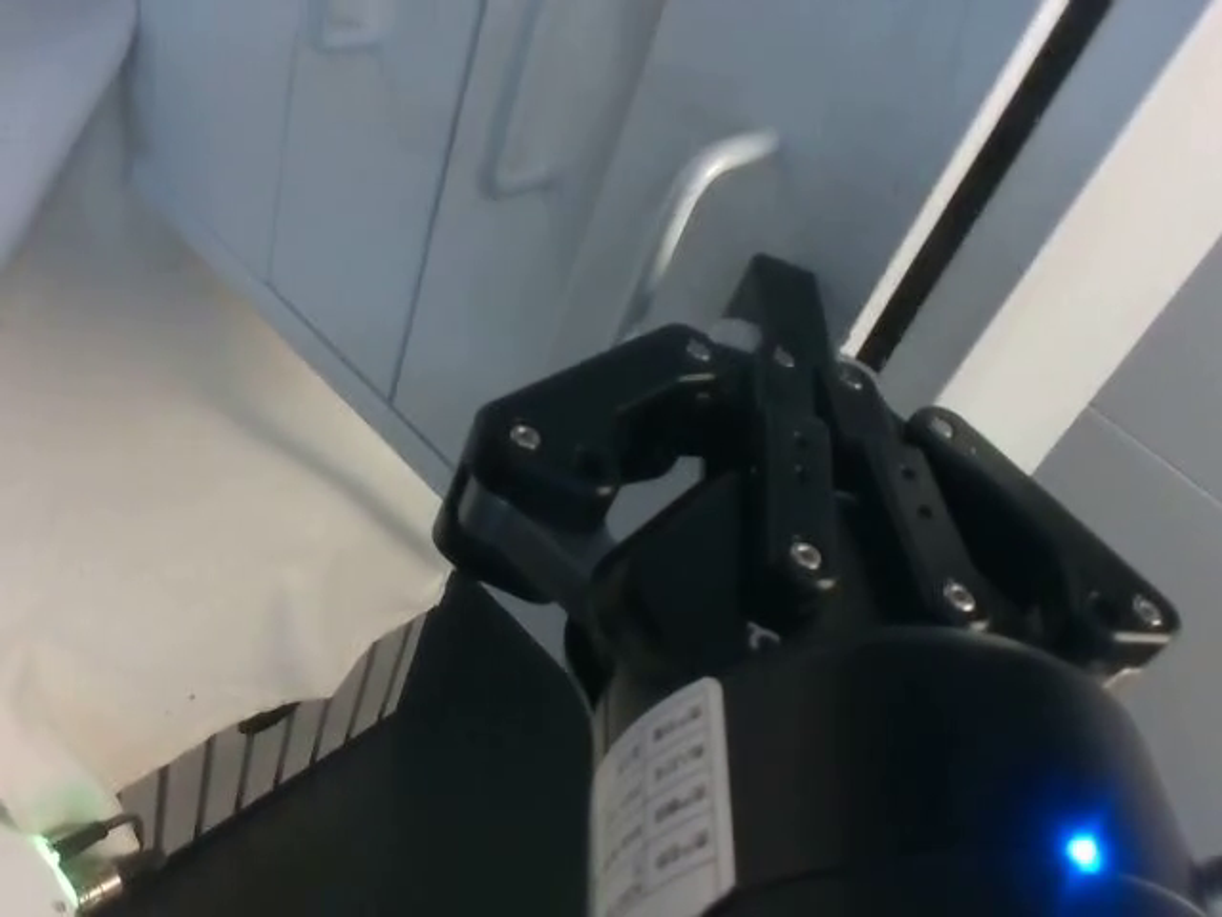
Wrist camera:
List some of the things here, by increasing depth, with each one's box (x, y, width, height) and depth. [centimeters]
1. gray cabinet: [554, 0, 487, 363]; 25.1 cm
2. gray cabinet: [395, 0, 269, 458]; 31.6 cm
3. gray cabinet: [271, 0, 208, 397]; 37.4 cm
4. gray cabinet: [137, 0, 165, 277]; 43.0 cm

